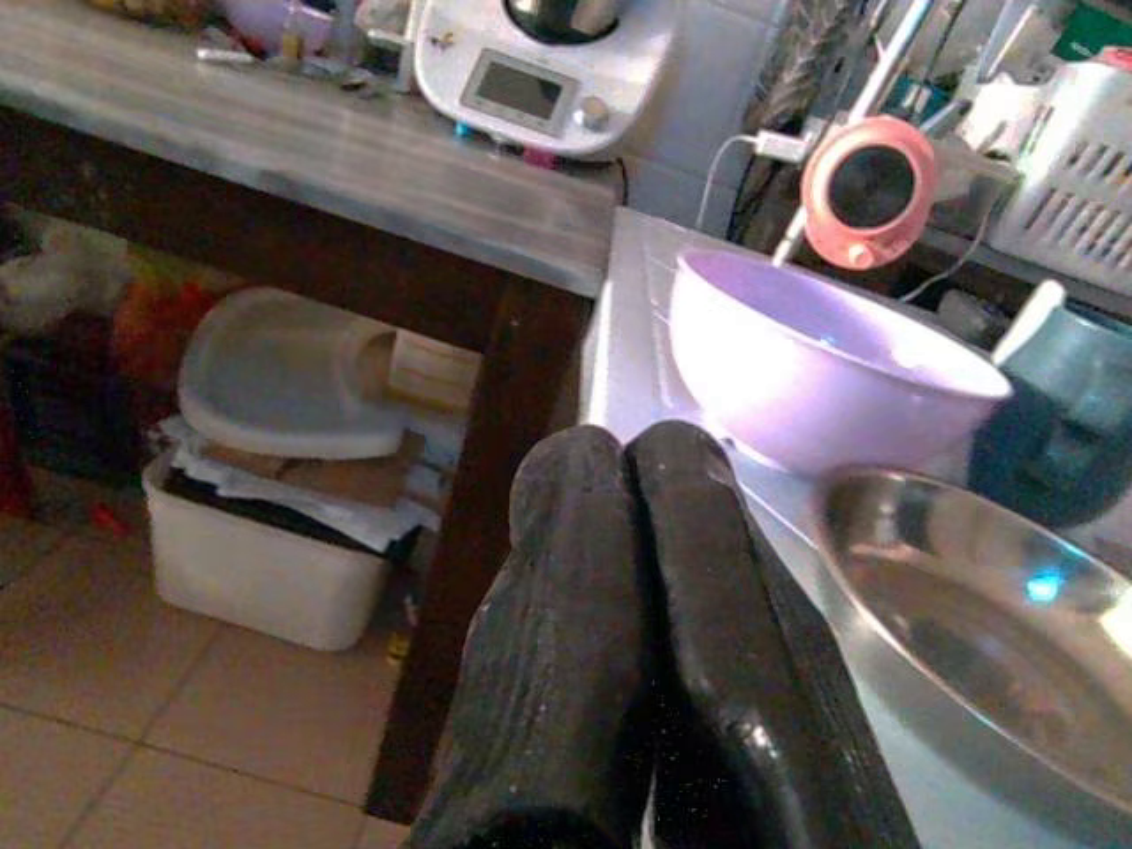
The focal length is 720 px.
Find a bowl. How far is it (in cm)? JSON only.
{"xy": [816, 363], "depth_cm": 24.8}
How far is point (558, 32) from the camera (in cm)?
81.6
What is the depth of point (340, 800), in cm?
82.1
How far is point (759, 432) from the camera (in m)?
0.276
